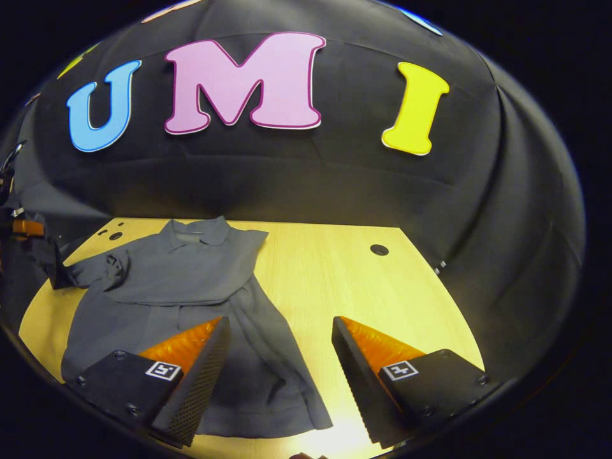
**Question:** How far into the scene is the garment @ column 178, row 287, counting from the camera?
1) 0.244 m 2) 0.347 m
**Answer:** 2

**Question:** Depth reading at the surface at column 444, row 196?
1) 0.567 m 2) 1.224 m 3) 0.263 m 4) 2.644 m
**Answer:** 1

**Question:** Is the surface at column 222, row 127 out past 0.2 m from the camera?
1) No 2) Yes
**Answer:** 2

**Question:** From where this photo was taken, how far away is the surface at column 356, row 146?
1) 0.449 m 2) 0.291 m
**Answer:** 1

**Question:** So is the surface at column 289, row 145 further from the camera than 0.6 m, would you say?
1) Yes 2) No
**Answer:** 2

